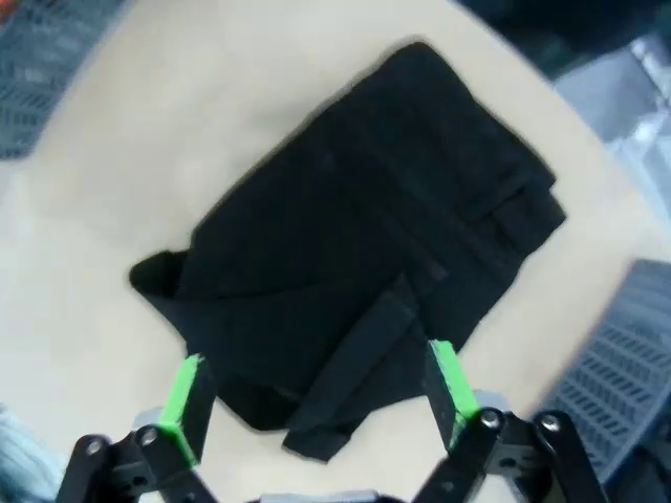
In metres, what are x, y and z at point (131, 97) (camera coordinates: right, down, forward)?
(-0.167, -0.132, 0.262)

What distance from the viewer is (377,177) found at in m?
0.256

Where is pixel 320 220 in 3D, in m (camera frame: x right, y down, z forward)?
(-0.011, -0.025, 0.253)

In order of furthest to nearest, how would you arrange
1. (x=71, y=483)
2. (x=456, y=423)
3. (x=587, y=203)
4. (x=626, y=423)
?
(x=587, y=203), (x=626, y=423), (x=456, y=423), (x=71, y=483)

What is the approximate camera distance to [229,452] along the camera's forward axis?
315mm

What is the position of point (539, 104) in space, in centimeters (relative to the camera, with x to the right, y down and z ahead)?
(18.1, -13.8, 28.7)

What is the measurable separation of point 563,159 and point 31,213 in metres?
0.486

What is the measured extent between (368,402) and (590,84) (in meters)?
1.560

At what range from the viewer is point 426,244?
0.270m

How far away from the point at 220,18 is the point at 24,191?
0.769 feet

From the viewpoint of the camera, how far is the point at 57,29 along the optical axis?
18.8cm

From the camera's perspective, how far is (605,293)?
0.322 metres

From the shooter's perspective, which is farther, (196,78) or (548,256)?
(548,256)

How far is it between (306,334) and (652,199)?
5.155 ft

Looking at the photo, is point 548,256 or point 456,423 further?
point 548,256

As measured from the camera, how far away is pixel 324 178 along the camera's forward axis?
0.815ft

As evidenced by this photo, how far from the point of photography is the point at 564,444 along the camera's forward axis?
3.02 inches

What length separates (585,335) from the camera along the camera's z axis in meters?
0.327

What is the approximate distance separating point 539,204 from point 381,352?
0.529 ft

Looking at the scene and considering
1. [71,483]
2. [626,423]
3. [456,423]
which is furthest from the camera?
[626,423]

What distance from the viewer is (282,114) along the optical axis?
275 millimetres

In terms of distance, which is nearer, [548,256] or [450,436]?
[450,436]

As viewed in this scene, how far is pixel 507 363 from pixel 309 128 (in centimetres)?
26.7
